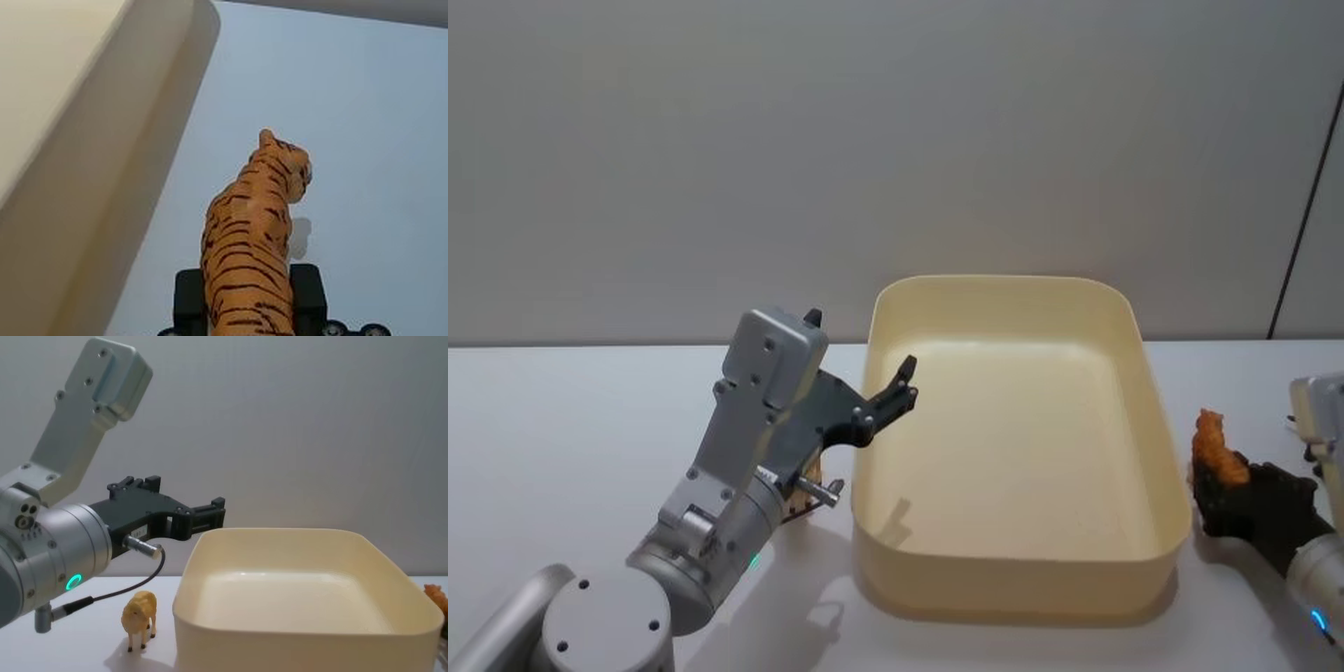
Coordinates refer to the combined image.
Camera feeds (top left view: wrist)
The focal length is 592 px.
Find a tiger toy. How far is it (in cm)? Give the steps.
Position in the image: (250, 281)
Edges: (201, 267), (288, 271)
Size in pixels = sqrt((288 - 201)^2 + (271 - 267)^2) = 87 px
Real size ≈ 2.4 cm
Depth = focal length * real size / size in pixels = 592 * 2.4 / 87 = 16.3 cm
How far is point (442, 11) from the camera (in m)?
0.323
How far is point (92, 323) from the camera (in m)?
0.190
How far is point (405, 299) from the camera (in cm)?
20.4
